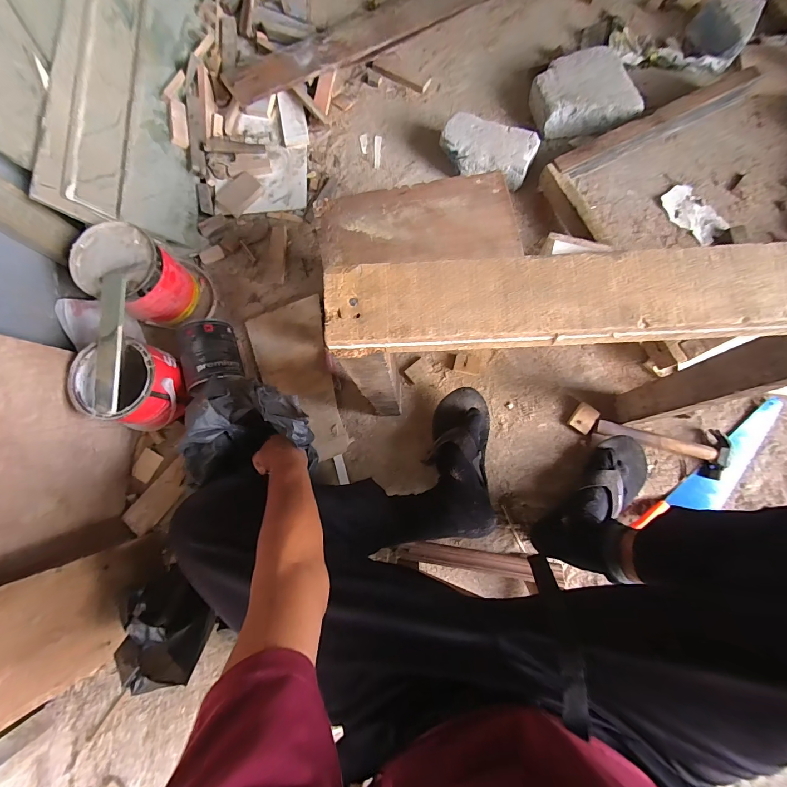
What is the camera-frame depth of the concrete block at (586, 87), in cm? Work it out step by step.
Opposite edges: (530, 115), (629, 75)
Actual span parallel to the image plane ~ 24.7 cm
Span in pixels = sqrt((629 - 530)**2 + (115 - 75)**2) = 107 px
Focal length ~ 350 px
Depth = focal length * actual span / span in pixels = 350 * 24.7 / 107 = 80.8 cm
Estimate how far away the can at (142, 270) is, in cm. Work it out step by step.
Opposite edges: (74, 241), (199, 304)
Actual span parallel to the image plane ~ 28.9 cm
Span in pixels = sqrt((199 - 74)**2 + (304 - 241)**2) = 140 px
Depth = focal length * actual span / span in pixels = 350 * 28.9 / 140 = 72.2 cm
